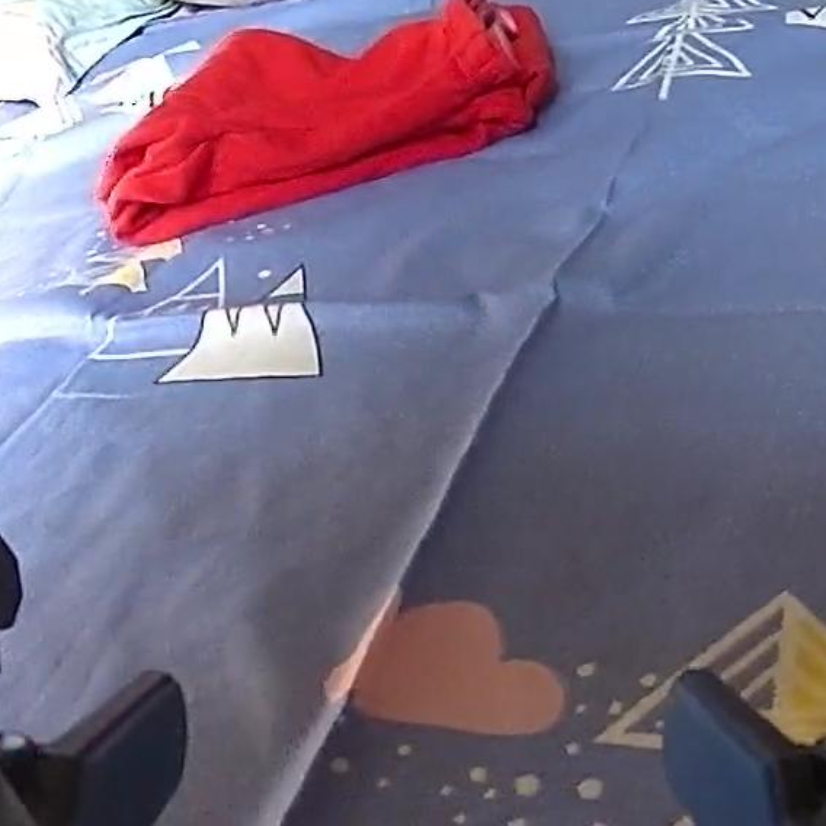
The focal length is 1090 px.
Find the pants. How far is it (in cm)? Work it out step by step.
Position in the image: (322, 125)
Edge pixels: (102, 166), (547, 35)
Apparent size = sqrt((547 - 102)^2 + (166 - 35)^2) = 464 px
Real size ≈ 28.4 cm
Depth = focal length * real size / apparent size = 1090 * 28.4 / 464 = 66.7 cm
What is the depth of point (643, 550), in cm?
32.1
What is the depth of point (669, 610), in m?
0.299
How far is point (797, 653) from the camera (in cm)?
27.3
